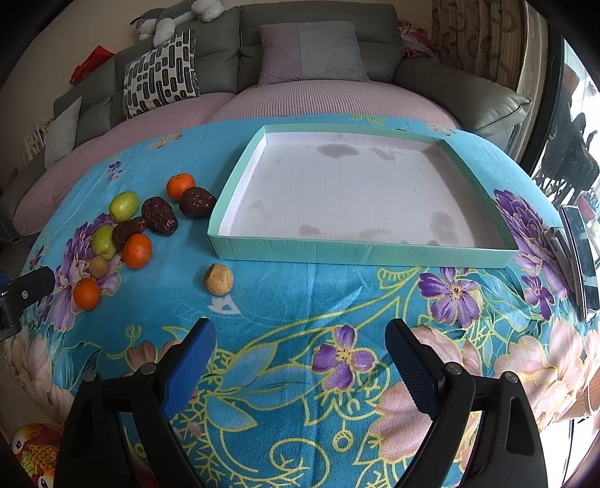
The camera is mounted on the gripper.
Is distance camera to the surface at (375, 384) smaller than 20cm?
Answer:
yes
Is distance camera to the surface at (411, 219) smaller than 49cm?
Answer:
yes
Is distance camera to the surface at (481, 153) smaller than 10cm?
Answer:
no
